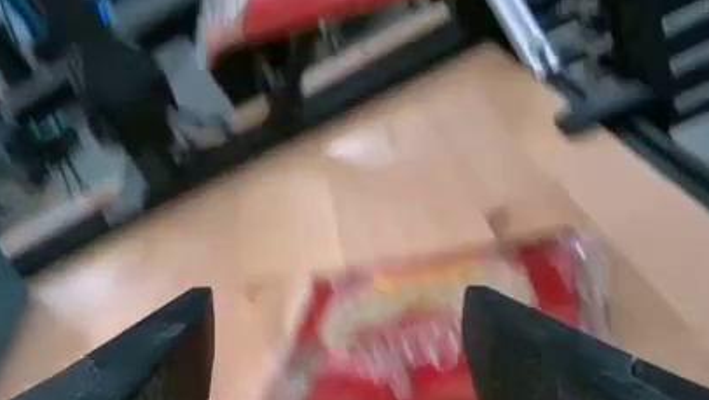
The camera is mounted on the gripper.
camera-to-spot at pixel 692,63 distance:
57.9 cm.
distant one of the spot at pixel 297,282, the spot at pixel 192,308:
The spot at pixel 297,282.
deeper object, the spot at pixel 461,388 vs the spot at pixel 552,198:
The spot at pixel 552,198.
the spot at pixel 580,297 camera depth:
26.2 cm.
